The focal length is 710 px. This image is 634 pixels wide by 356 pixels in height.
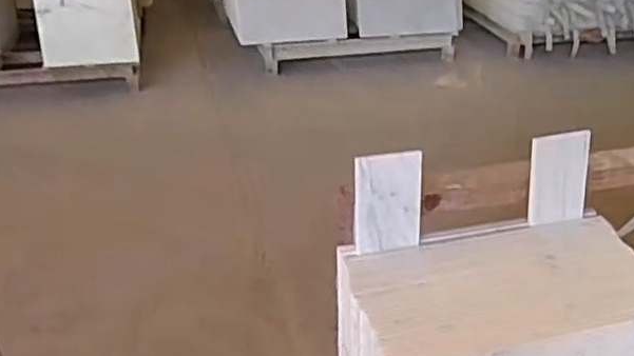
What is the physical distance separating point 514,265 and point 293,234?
170.5cm

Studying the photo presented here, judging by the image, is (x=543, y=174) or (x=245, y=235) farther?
(x=245, y=235)

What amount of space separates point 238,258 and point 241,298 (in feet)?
0.775

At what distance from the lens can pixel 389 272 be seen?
1.045 meters

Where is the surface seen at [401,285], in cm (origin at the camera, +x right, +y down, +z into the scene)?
(12.3, 15.7, 102.3)

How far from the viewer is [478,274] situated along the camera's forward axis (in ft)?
3.462

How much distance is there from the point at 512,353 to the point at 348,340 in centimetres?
25.8

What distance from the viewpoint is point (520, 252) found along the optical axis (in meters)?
1.088

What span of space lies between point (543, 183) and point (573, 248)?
0.112m

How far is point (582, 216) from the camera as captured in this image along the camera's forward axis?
1.159m

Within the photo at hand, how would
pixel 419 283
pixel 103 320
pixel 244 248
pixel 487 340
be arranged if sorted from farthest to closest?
pixel 244 248
pixel 103 320
pixel 419 283
pixel 487 340

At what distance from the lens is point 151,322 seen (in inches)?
85.17

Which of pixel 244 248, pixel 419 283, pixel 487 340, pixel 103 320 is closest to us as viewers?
pixel 487 340

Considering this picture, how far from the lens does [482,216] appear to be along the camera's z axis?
1.128 m

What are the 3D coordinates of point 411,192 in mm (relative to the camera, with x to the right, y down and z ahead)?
(142, 21, 1053)

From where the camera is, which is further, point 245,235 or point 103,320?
point 245,235

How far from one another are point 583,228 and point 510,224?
11.9 cm

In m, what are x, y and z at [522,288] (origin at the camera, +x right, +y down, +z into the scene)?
(0.302, 0.162, 1.018)

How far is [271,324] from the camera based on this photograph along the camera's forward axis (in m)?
2.236

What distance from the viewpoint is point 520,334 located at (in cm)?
93.9

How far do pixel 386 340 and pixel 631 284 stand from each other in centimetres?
36.9

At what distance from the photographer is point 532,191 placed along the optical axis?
111.9cm

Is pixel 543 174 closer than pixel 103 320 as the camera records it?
Yes
